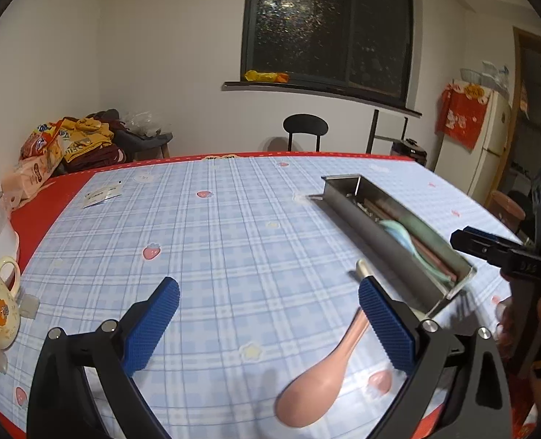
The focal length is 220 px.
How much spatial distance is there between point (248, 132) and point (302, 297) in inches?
47.40

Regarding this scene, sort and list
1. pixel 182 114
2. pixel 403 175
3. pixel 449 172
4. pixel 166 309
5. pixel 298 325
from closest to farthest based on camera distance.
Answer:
pixel 166 309 < pixel 298 325 < pixel 403 175 < pixel 182 114 < pixel 449 172

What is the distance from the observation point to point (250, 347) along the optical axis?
17.3cm

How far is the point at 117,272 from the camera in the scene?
22.1 centimetres

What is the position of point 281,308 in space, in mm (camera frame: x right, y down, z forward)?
(11, 88, 211)

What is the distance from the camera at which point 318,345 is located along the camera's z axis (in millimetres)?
177

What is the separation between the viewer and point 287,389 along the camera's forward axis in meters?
0.14

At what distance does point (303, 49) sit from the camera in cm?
112.9

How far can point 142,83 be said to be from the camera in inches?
35.96

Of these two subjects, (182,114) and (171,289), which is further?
(182,114)

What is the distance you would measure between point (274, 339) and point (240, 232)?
6.36 inches

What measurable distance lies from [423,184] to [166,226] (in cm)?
64.0

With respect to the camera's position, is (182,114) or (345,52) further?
(345,52)

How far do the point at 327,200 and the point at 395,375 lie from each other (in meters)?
0.30

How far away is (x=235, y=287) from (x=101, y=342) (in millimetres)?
182

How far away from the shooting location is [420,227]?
289 millimetres

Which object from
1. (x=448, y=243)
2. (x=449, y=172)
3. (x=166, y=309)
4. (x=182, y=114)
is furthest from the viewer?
(x=449, y=172)

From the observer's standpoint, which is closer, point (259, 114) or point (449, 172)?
point (259, 114)

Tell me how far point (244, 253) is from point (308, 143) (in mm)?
1226

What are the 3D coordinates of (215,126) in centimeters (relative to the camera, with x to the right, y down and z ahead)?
(-31.5, -52.8, 118.2)

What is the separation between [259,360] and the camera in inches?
6.43

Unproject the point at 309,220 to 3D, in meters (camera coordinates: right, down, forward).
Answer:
(0.059, 0.002, 0.342)

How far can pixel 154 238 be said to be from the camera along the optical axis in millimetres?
282
